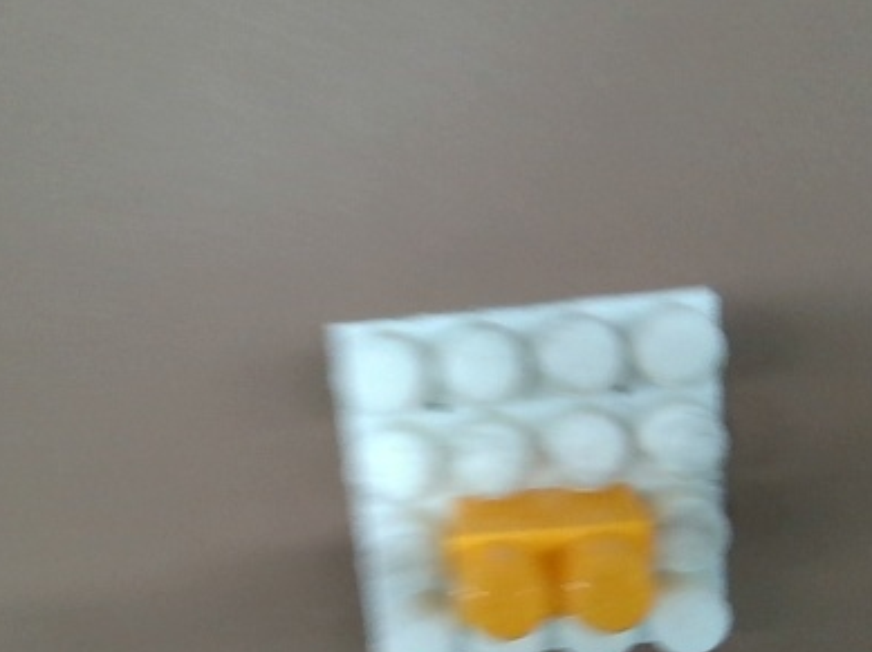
Operator: open gripper how much for the yellow block in centimeters? Roughly is fine. Tell me briefly.
Robot: Close to 4 cm.
Operator: What's the real length of the yellow block, longest dimension in centimeters? Roughly is fine. Tell me briefly.
Robot: About 6 cm.
